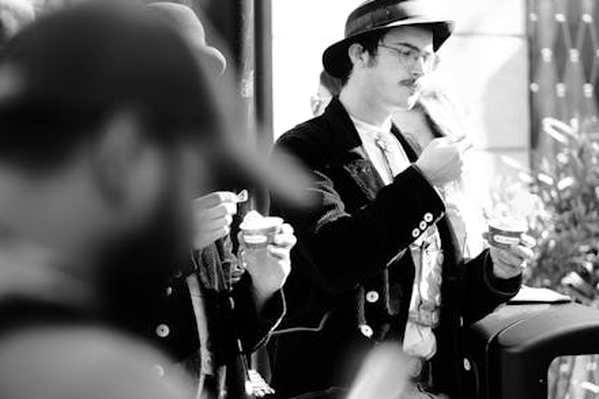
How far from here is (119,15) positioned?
2.86m

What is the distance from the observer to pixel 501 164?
16.0 meters

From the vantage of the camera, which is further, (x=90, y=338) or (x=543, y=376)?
(x=543, y=376)

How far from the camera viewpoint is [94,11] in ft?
9.38

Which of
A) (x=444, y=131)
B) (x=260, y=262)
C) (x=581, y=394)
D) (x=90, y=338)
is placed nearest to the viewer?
(x=90, y=338)

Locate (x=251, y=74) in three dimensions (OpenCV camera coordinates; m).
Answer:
(-0.13, -0.34, 8.86)

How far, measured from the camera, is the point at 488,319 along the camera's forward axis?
910 centimetres

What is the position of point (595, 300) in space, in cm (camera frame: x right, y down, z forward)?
(135, 46, 1504)

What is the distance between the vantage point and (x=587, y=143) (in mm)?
15656

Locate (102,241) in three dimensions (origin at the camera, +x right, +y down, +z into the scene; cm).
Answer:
(-17, 4, 281)

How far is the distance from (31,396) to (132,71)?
362 mm

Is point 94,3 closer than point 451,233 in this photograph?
Yes

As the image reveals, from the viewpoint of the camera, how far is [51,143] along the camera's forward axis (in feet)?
9.23

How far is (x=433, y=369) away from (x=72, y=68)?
5863mm

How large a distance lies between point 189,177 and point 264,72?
24.1 ft

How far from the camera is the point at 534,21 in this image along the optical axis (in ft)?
53.1

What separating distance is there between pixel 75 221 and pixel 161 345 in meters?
4.84

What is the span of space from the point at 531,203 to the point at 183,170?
12.6 m

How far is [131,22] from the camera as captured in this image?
2851 mm

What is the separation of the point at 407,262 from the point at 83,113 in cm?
581

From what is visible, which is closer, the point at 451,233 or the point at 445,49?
the point at 451,233

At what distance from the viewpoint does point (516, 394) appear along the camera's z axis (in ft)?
28.9

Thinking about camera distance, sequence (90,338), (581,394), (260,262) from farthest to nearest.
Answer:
1. (581,394)
2. (260,262)
3. (90,338)
